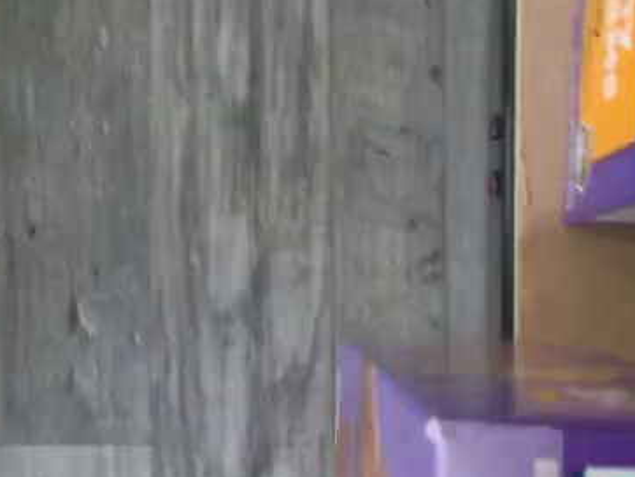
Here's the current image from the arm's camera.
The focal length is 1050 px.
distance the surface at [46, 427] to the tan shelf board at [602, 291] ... 0.228 m
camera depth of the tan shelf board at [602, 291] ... 0.370 m
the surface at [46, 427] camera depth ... 0.432 m
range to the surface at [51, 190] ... 0.438 m
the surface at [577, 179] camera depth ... 0.355 m
